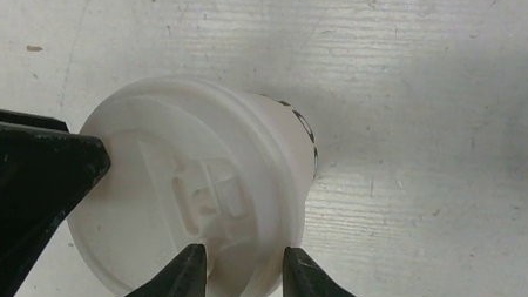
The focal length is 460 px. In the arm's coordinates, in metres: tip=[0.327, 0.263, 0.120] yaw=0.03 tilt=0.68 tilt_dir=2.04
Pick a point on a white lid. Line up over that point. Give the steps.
White lid: pixel (212, 167)
Spot straight below the gripper: (242, 256)
Offset right in the image ≈ -0.007 m
Offset up in the image ≈ 0.029 m
Image right, in the arm's axes = (cos(yaw), sin(yaw)) = (cos(0.03), sin(0.03)) = (1.000, 0.030)
Image up, in the arm's axes = (-sin(yaw), cos(yaw)) = (-0.030, 1.000)
Move = offset right × image right + offset up × image up = -0.007 × (1.000, 0.030) + 0.029 × (-0.030, 1.000) = (-0.008, 0.029) m
New position = tip + move = (0.327, 0.263) + (-0.008, 0.029) = (0.319, 0.292) m
Length of the move = √((-0.008)² + 0.029²) = 0.030 m
Lined up before moving (within 0.02 m)? 0.030 ≥ 0.02, so no
